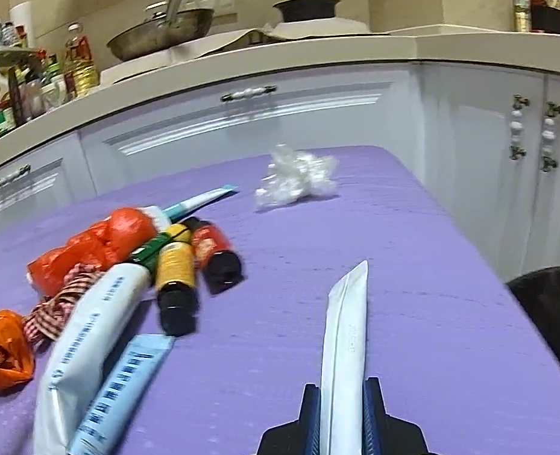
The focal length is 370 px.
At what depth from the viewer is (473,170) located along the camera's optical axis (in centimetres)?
71.6

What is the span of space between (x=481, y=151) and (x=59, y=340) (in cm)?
76.1

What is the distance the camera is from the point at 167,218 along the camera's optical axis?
1.071 feet

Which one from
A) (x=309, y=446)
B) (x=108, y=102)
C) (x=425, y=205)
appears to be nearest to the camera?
(x=309, y=446)

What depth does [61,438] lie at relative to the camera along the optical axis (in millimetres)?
108

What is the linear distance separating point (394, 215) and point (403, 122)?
2.305ft

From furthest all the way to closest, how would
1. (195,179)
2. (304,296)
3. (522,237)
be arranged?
(522,237) > (195,179) > (304,296)

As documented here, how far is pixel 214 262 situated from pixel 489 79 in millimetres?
649

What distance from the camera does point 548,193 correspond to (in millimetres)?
505

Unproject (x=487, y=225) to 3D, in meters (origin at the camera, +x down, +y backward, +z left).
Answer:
(-0.019, -0.701, -0.436)

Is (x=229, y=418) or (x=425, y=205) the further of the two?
(x=425, y=205)

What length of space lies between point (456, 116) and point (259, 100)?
433mm

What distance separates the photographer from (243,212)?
0.317 meters

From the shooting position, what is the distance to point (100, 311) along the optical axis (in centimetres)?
17.2

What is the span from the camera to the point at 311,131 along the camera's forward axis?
0.852 m

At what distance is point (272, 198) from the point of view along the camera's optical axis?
30.3 centimetres

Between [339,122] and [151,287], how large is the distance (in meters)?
0.717

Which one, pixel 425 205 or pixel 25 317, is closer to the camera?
pixel 25 317

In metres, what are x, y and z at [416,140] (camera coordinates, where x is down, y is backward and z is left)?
(-0.238, -0.905, -0.344)

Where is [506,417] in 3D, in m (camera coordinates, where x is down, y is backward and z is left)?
(0.067, -0.103, -0.082)

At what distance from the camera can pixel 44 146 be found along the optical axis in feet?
2.392

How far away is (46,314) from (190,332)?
9.4 centimetres

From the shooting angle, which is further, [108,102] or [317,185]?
[108,102]
